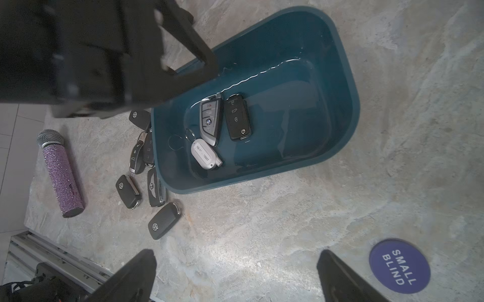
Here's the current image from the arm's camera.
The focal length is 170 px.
Is the white tag at (204, 153) in the direction the gripper goes when it moves left in the camera image? Answer: yes
If I tell the robot to shift its gripper rightward in the camera frame, will that help it reach the silver-faced fob at (210, 120)? Answer: no
